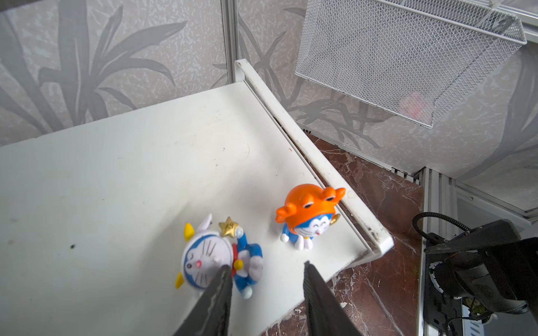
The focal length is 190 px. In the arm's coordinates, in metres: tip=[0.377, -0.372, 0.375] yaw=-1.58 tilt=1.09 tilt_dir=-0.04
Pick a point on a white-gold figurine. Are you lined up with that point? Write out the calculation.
White-gold figurine: pixel (203, 262)
Going straight down, the gripper lands at: (263, 283)
Offset right in the image ≈ -0.031 m
Offset up in the image ≈ 0.005 m
Image right, in the arm's axes = (cos(yaw), sin(yaw)) = (cos(-1.58), sin(-1.58)) = (-0.009, -1.000)
Image up, in the arm's axes = (-sin(yaw), cos(yaw)) = (1.000, -0.009)
Move = offset right × image right + offset up × image up = -0.031 × (-0.009, -1.000) + 0.005 × (1.000, -0.009) = (0.005, 0.031) m
Target = tip + move = (0.377, -0.372) + (0.005, 0.031) = (0.382, -0.341) m
Length of the move = √(0.005² + 0.031²) = 0.031 m
Lined up (within 0.02 m)? 0.031 ≥ 0.02, so no
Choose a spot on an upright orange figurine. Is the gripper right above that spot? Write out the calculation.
Upright orange figurine: pixel (305, 215)
Going straight down, the gripper lands at: (263, 283)
Offset right in the image ≈ 0.020 m
Offset up in the image ≈ 0.024 m
Image right, in the arm's axes = (cos(yaw), sin(yaw)) = (cos(-1.58), sin(-1.58)) = (-0.009, -1.000)
Image up, in the arm's axes = (-sin(yaw), cos(yaw)) = (1.000, -0.009)
Move = offset right × image right + offset up × image up = 0.020 × (-0.009, -1.000) + 0.024 × (1.000, -0.009) = (0.024, -0.020) m
Target = tip + move = (0.377, -0.372) + (0.024, -0.020) = (0.401, -0.392) m
Length of the move = √(0.024² + (-0.020)²) = 0.031 m
Lined up (within 0.02 m)? 0.031 ≥ 0.02, so no
